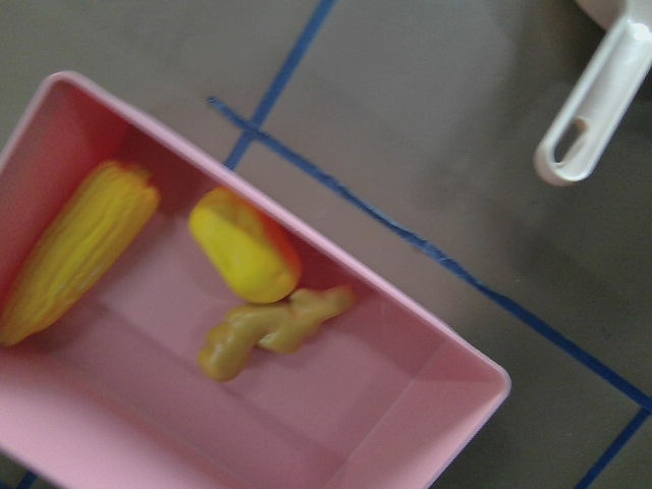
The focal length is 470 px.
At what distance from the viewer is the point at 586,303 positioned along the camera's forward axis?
0.399 m

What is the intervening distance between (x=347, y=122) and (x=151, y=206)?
0.172m

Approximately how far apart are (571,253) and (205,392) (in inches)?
13.12

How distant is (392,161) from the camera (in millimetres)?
392

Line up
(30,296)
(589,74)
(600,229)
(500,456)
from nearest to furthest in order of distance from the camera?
(589,74) → (30,296) → (600,229) → (500,456)

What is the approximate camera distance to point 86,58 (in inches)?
15.61

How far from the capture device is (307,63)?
0.385 m

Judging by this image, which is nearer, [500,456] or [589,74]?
[589,74]

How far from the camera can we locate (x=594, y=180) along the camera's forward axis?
0.386 meters

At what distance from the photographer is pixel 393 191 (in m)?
0.395

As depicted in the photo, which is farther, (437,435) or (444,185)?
(444,185)

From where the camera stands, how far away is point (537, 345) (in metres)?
0.404

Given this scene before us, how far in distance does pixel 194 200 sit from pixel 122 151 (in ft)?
0.229

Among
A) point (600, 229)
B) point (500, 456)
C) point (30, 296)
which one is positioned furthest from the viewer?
point (500, 456)

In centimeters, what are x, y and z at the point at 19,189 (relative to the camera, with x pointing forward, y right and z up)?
(30.3, -19.6, 3.7)

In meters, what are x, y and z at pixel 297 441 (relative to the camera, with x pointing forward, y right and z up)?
(0.417, -0.025, -0.171)

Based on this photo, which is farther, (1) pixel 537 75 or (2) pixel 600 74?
(1) pixel 537 75

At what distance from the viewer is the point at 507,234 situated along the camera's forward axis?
0.395 meters

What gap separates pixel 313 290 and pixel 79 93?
218 millimetres

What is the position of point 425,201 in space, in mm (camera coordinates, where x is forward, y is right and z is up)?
(395, 82, 38)

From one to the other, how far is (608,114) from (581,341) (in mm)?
188

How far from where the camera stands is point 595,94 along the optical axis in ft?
1.101

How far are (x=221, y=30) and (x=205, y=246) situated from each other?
177mm
